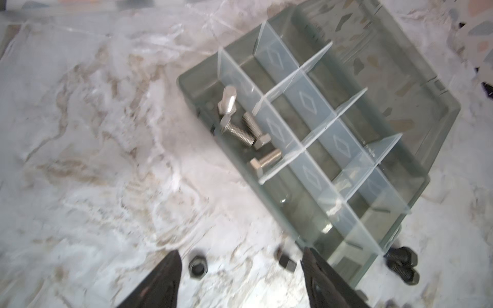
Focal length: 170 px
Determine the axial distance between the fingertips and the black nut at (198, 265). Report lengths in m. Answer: 0.074
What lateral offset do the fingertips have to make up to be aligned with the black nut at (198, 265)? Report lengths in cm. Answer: left by 5.3
